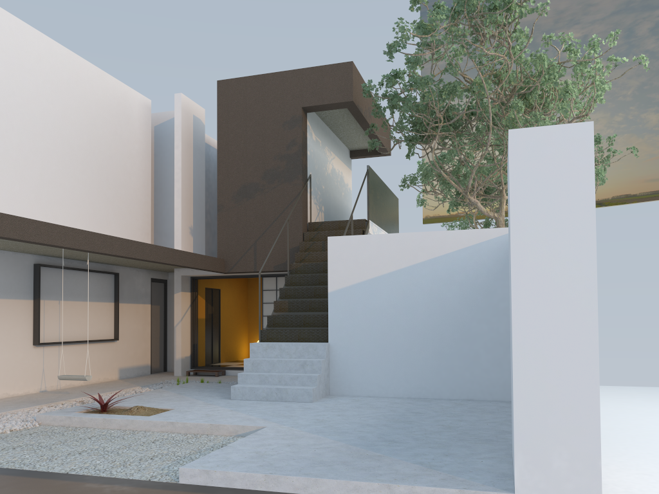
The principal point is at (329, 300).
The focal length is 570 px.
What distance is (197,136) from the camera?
483 inches

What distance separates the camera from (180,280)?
11555 millimetres

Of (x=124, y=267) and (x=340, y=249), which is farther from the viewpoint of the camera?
(x=124, y=267)

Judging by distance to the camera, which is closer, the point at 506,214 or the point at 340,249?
the point at 340,249

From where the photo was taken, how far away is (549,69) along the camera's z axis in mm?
8742

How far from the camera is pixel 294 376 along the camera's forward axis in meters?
7.59

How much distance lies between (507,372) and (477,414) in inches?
49.5

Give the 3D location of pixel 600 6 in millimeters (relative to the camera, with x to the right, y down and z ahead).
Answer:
(9133, -9947, 19175)

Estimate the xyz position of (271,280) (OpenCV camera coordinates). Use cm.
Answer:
(-118, -40, 1148)

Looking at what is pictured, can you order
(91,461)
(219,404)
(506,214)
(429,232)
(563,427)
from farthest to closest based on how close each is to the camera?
(506,214) → (429,232) → (219,404) → (91,461) → (563,427)

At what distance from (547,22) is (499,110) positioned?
537 inches

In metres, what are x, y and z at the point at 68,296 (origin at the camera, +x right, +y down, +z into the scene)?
(-4.43, -0.07, 9.64)

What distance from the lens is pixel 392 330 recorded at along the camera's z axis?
7.78 metres

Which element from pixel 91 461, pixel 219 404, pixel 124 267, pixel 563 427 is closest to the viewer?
pixel 563 427

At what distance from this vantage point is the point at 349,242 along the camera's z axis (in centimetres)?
799

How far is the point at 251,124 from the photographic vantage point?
10.8 m

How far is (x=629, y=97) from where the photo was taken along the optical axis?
1857cm

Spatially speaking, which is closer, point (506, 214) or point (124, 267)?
point (124, 267)

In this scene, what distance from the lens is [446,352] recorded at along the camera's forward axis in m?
7.56

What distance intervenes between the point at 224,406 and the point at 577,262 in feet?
15.9

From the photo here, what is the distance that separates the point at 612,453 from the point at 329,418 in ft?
13.6

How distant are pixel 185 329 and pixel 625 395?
10105 mm

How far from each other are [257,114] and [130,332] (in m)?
4.93
